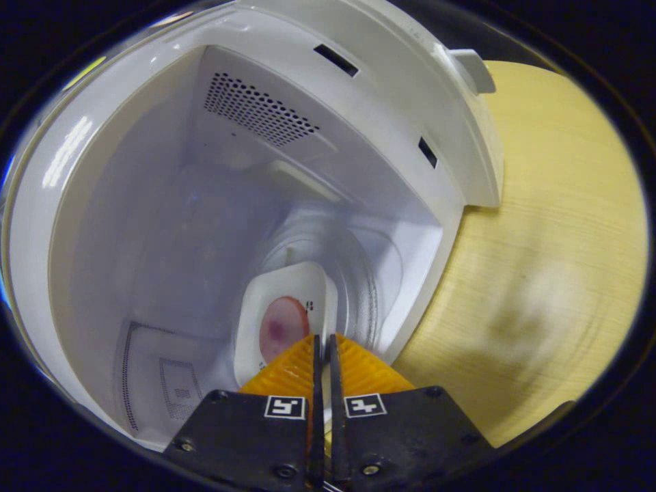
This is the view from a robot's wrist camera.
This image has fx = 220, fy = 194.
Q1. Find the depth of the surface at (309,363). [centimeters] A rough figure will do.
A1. 10 centimeters.

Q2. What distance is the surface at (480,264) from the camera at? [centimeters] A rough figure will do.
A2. I'd say 15 centimeters.

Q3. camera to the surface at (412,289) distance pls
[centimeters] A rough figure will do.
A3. Estimated at 14 centimeters.

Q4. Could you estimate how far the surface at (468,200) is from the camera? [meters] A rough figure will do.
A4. The depth is 0.15 meters.

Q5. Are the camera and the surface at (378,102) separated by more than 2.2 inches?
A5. Yes

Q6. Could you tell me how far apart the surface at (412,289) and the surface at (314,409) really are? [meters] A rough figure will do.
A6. Looks like 0.11 meters.

